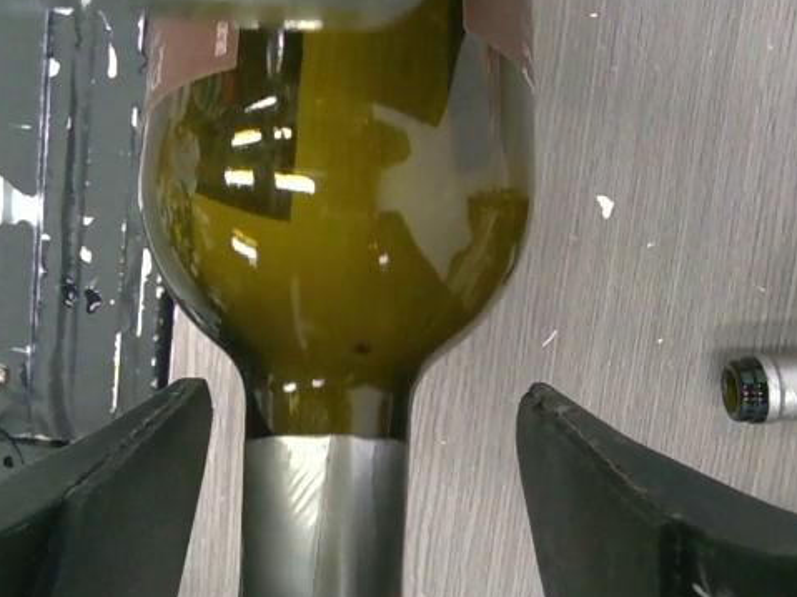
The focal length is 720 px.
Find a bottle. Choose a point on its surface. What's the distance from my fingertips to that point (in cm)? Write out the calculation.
Where the fingertips would meet: pixel (357, 395), depth ≈ 14.9 cm
Bottle: pixel (338, 153), depth ≈ 10.7 cm
Forward = object depth − fingertip depth = 10.7 − 14.9 = -4.2 cm
Right of the fingertips ≈ -0.2 cm
Down from the fingertips ≈ -4.1 cm
Distance = √(forward² + right² + down²) = √((-4.2)² + (-0.2)² + (-4.1)²) = 5.9 cm
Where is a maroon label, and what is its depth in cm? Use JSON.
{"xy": [192, 49], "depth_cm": 11.4}
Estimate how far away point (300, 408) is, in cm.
11.4
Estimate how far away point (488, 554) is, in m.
0.35
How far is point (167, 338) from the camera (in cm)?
34.1
